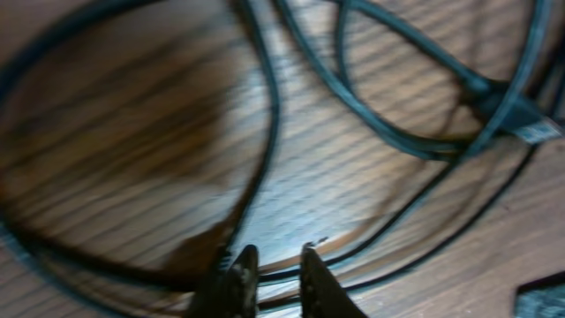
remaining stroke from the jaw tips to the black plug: 47 millimetres
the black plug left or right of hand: right
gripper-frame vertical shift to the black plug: up by 32 millimetres
